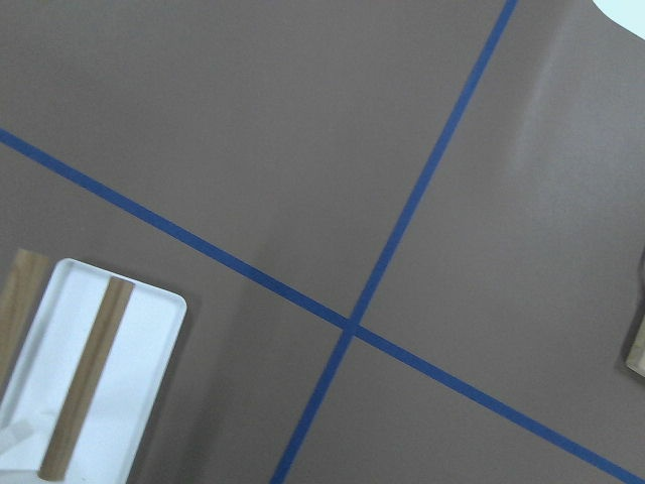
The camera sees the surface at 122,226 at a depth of 38.7cm.
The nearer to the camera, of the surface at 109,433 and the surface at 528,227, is the surface at 109,433.
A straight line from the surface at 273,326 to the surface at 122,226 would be 15.0cm long.
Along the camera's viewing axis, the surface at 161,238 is 39.0cm out.
